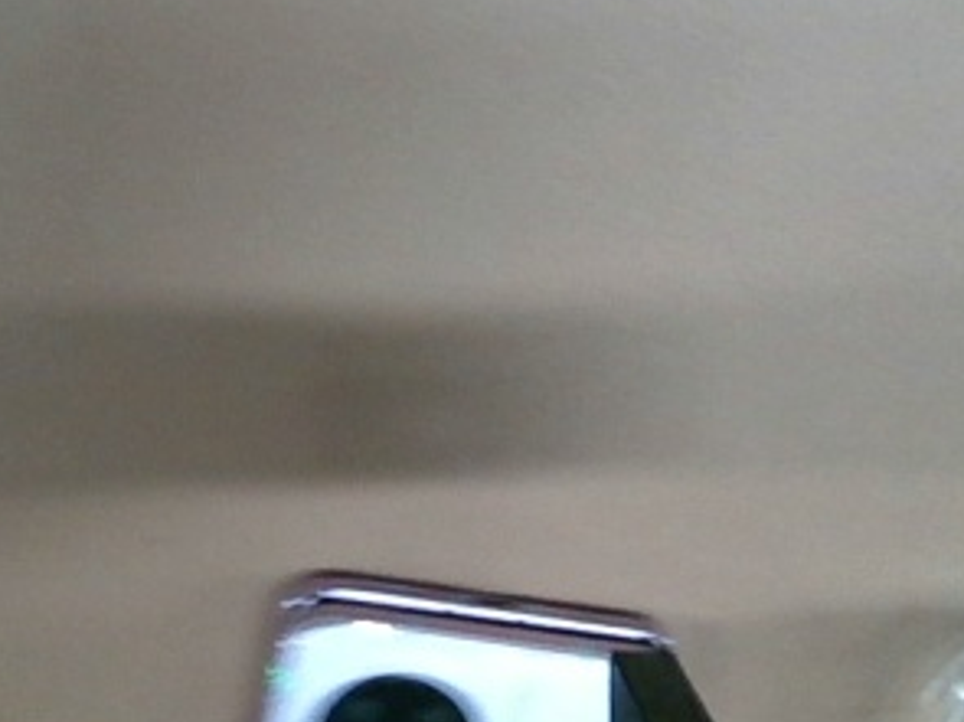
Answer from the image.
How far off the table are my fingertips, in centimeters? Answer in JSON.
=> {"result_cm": 6.2}
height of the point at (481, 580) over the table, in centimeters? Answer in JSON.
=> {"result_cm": 0.0}
